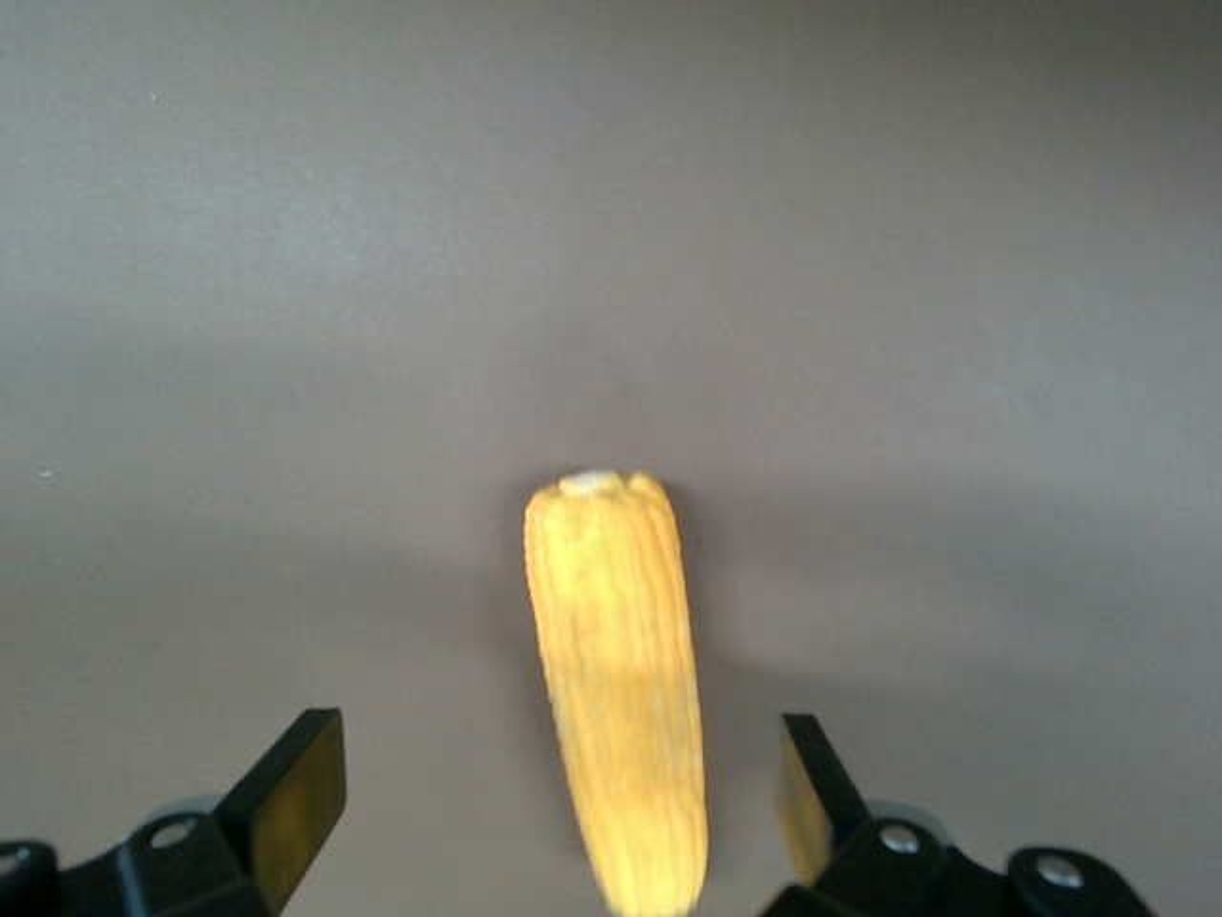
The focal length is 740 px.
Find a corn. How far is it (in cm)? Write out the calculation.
Position in the image: (604, 568)
Opposite edges: (553, 705), (695, 685)
Apparent size = √((695 - 553)² + (705 - 685)²) = 143 px
Physical size ≈ 4.7 cm
Depth = focal length · physical size / apparent size = 740 · 4.7 / 143 = 24.3 cm
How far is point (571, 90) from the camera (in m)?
0.252
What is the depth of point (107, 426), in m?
0.279
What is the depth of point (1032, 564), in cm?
26.2
